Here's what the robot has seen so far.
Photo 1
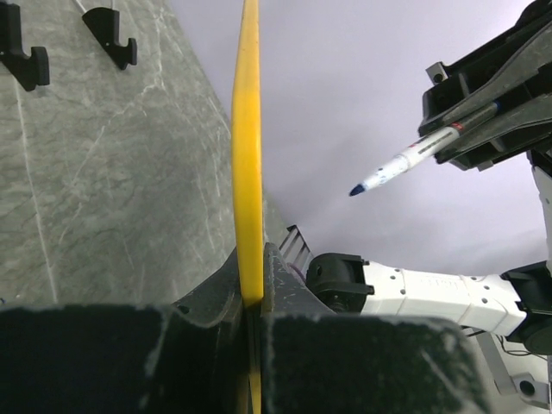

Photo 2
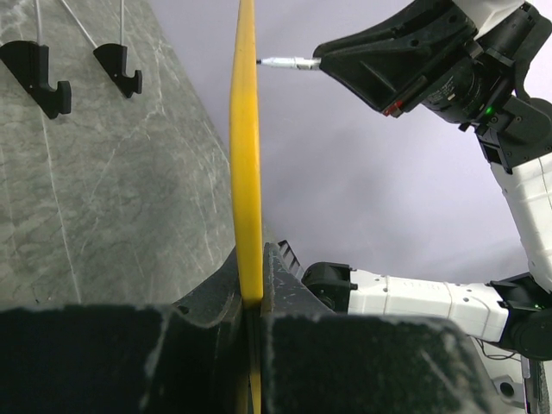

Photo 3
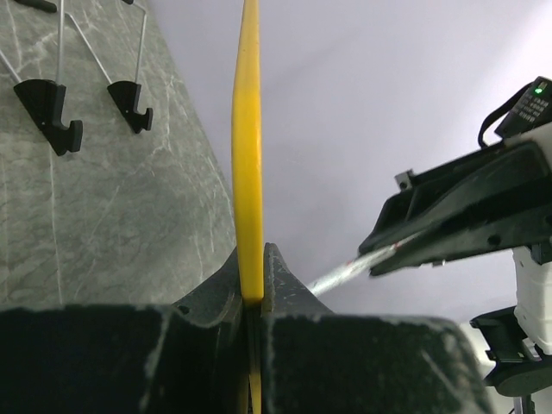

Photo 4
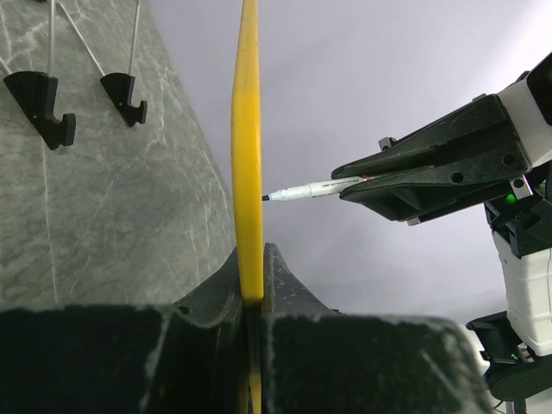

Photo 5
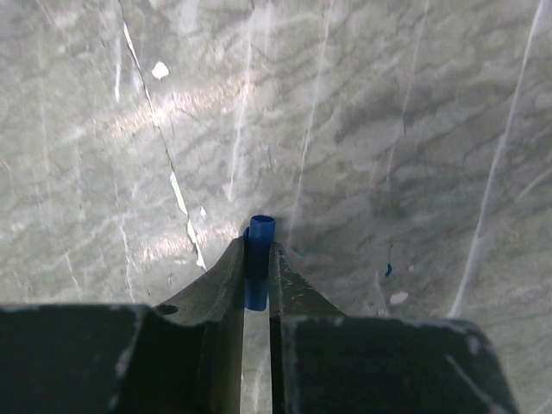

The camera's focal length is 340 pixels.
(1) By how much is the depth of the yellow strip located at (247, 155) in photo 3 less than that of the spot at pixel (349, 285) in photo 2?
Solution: 38.3 cm
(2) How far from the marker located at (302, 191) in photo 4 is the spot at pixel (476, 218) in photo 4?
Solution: 61.1 cm
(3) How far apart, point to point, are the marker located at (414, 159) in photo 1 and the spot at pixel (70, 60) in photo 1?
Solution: 37.1 cm
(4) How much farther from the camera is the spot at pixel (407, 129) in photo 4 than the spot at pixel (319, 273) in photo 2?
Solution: 20.4 cm
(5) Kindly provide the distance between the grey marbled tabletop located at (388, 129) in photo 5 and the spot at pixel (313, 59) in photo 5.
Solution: 4.0 cm
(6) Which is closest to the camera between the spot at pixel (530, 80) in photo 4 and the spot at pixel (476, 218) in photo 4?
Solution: the spot at pixel (530, 80) in photo 4
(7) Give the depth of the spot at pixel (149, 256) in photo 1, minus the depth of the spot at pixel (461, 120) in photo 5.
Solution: 21.1 cm
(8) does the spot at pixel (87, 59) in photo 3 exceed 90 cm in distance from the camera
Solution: nope
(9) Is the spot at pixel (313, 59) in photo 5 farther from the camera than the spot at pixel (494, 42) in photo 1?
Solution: nope
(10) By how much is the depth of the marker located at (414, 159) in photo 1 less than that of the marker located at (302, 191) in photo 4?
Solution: 6.3 cm
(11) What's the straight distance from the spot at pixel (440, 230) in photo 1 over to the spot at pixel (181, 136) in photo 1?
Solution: 53.9 cm
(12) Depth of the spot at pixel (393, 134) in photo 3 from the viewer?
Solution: 68.6 cm
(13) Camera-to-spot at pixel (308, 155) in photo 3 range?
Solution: 72.5 cm
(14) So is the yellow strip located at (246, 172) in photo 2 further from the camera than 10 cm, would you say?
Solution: nope
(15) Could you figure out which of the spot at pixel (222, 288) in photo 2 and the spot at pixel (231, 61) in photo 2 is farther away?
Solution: the spot at pixel (231, 61) in photo 2
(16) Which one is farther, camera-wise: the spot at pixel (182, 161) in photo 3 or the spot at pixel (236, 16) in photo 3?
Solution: the spot at pixel (236, 16) in photo 3
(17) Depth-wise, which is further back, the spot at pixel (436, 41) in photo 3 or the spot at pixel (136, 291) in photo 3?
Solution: the spot at pixel (436, 41) in photo 3
